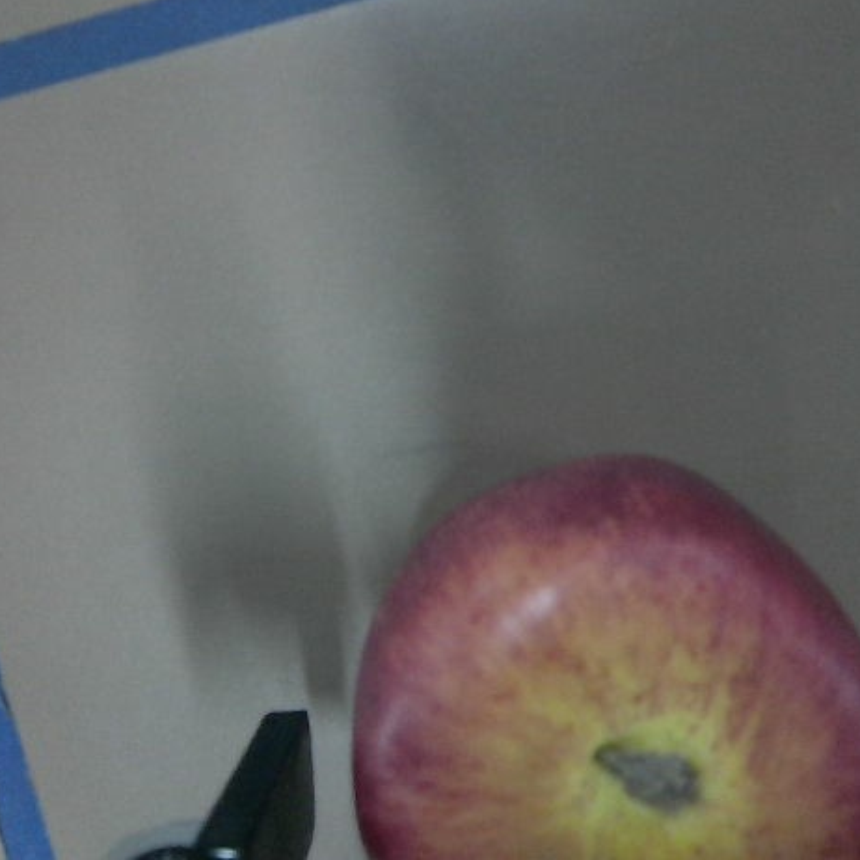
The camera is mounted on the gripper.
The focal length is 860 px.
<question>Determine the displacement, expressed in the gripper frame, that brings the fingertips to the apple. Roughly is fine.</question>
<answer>Right 0 millimetres, up 35 millimetres and back 58 millimetres.</answer>
